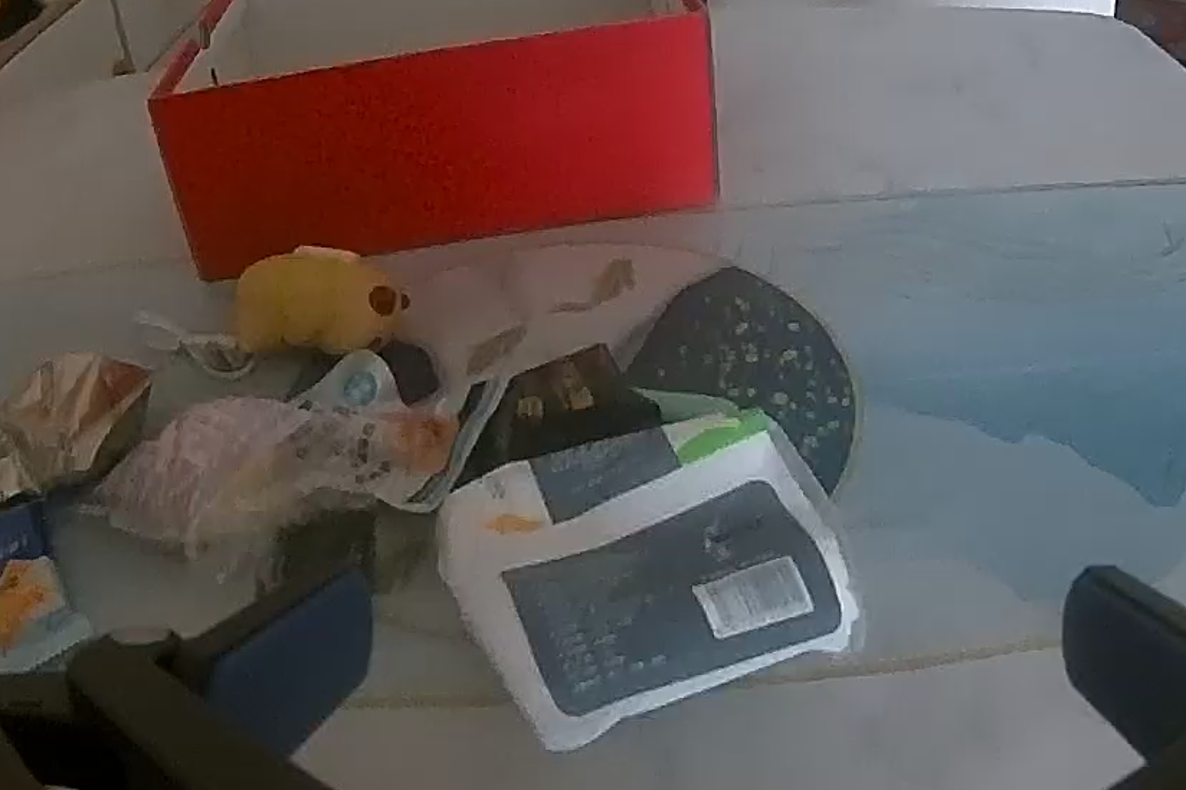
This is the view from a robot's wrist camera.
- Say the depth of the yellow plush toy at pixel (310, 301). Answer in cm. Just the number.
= 44.0
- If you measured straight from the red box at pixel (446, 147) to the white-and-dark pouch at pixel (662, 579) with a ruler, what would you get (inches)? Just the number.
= 11.1
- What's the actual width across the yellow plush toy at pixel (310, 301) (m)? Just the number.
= 0.045
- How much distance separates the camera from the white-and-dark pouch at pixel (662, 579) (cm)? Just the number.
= 30.8
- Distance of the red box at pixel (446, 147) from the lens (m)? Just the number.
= 0.509
